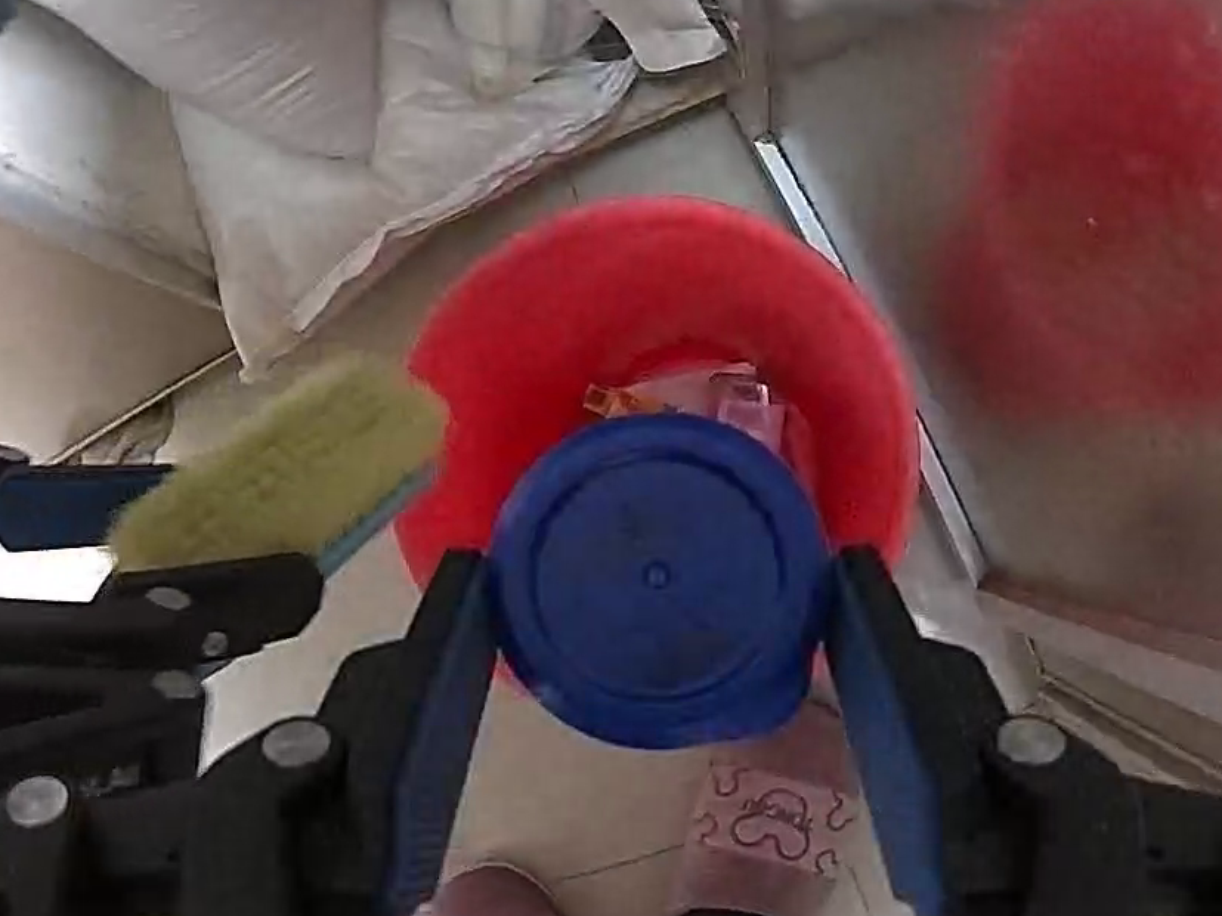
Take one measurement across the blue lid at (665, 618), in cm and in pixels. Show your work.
Physical size ≈ 4.2 cm
Edge pixels: (645, 417), (678, 744)
Size in pixels = √((678 − 645)² + (744 − 417)²) = 329 px
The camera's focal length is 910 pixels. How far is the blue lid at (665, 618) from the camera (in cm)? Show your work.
Distance = focal length × physical size / size in pixels = 910 × 4.2 / 329 = 11.6 cm
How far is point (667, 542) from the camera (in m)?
0.11
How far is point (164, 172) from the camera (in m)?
0.47
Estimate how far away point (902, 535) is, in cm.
32.8
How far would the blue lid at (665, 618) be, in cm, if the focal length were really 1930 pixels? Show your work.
Distance = focal length × physical size / size in pixels = 1930 × 4.2 / 329 = 24.6 cm
